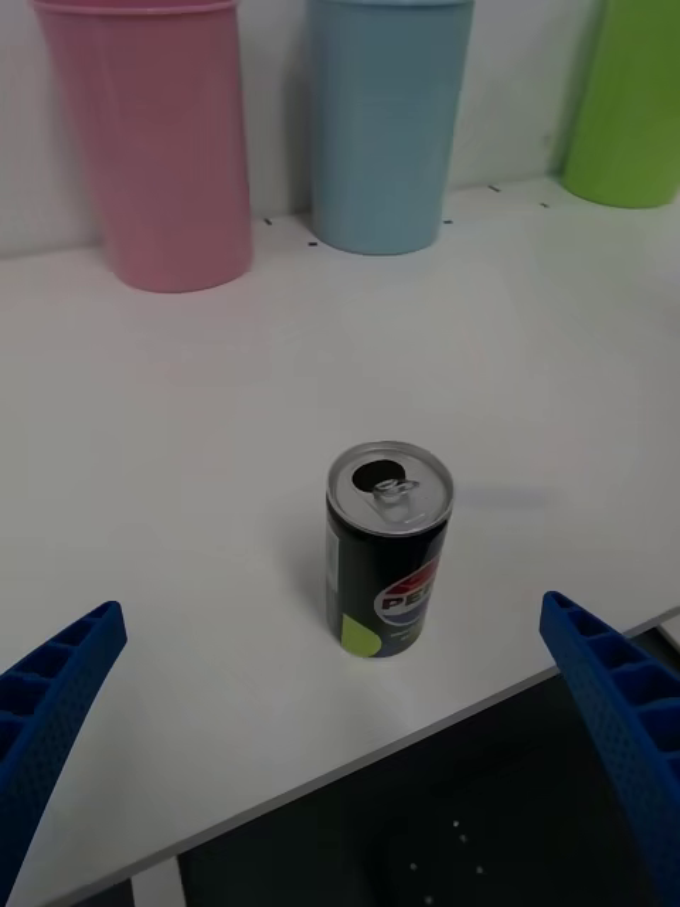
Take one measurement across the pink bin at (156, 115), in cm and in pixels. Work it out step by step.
Actual size: about 14.0 cm
Opposite edges: (81, 147), (242, 136)
Size in pixels = sqrt((242 - 81)^2 + (147 - 136)^2) = 161 px
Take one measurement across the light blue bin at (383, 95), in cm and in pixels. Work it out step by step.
Actual size: about 14.1 cm
Opposite edges: (313, 127), (452, 127)
Size in pixels = 452 - 313 = 139 px
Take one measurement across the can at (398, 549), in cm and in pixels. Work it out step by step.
Actual size: about 4.8 cm
Opposite edges: (328, 548), (441, 550)
Size in pixels = sqrt((441 - 328)^2 + (550 - 548)^2) = 113 px
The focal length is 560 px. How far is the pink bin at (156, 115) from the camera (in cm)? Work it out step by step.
Distance from the camera = focal length * actual size / size in pixels = 560 * 14.0 / 161 = 48.7 cm
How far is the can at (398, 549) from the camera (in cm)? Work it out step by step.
Distance from the camera = focal length * actual size / size in pixels = 560 * 4.8 / 113 = 23.8 cm
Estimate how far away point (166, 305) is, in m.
0.540
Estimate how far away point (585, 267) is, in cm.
60.4
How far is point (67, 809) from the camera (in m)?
0.231
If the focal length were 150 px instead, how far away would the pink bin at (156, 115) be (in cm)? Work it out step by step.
Distance from the camera = focal length * actual size / size in pixels = 150 * 14.0 / 161 = 13.0 cm
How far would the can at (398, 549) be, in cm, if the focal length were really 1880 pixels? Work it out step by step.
Distance from the camera = focal length * actual size / size in pixels = 1880 * 4.8 / 113 = 79.9 cm
